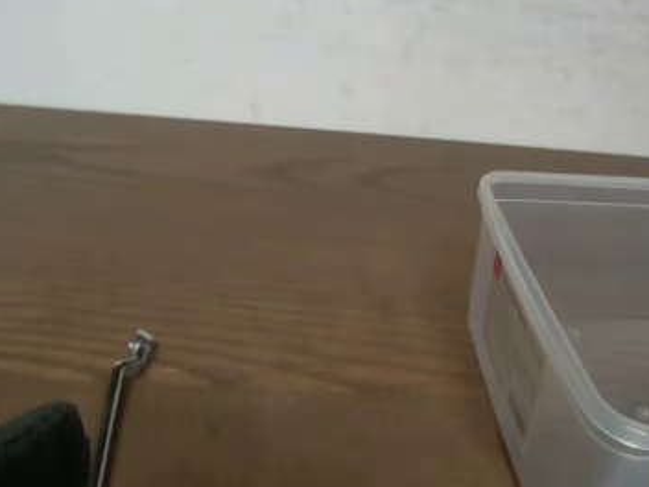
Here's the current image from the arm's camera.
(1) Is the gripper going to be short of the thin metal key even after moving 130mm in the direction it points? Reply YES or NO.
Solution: YES
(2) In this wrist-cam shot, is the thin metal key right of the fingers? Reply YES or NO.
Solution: NO
